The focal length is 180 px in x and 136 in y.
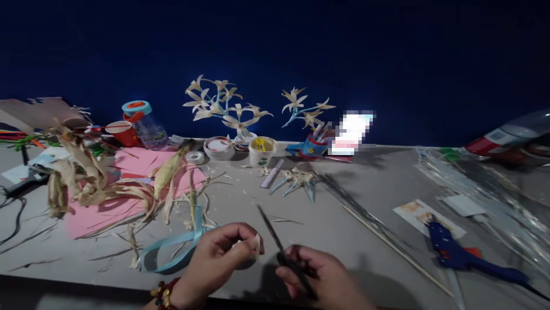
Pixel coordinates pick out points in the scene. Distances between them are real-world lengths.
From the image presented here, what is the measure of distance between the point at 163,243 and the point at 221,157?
0.989 feet

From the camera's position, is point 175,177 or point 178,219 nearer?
point 178,219

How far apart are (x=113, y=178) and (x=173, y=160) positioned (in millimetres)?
172

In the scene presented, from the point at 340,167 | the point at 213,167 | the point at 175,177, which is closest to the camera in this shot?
the point at 175,177

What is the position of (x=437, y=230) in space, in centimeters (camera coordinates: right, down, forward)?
(31.2, 20.1, 45.6)

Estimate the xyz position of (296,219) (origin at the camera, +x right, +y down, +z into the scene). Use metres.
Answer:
(0.042, 0.189, 0.425)

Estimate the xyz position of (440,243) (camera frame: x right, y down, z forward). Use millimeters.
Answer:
(304, 227, 437)

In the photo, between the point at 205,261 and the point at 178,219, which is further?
the point at 178,219

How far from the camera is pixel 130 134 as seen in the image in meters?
0.467

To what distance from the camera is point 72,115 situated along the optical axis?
1.322ft

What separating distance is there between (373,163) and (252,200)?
0.383 m

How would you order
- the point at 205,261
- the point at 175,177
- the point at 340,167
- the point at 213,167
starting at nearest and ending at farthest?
1. the point at 205,261
2. the point at 175,177
3. the point at 213,167
4. the point at 340,167

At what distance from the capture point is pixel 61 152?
0.431m

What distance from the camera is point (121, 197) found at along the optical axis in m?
0.355

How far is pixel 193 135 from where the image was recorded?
22.27 inches

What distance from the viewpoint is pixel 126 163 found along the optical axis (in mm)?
434

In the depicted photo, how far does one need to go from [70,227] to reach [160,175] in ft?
0.771

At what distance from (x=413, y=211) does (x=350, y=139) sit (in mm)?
270

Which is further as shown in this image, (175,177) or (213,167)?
(213,167)

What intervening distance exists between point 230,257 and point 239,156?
14.85 inches

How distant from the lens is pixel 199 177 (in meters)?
0.454

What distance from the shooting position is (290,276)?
0.705 feet

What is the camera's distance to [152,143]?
47.3cm
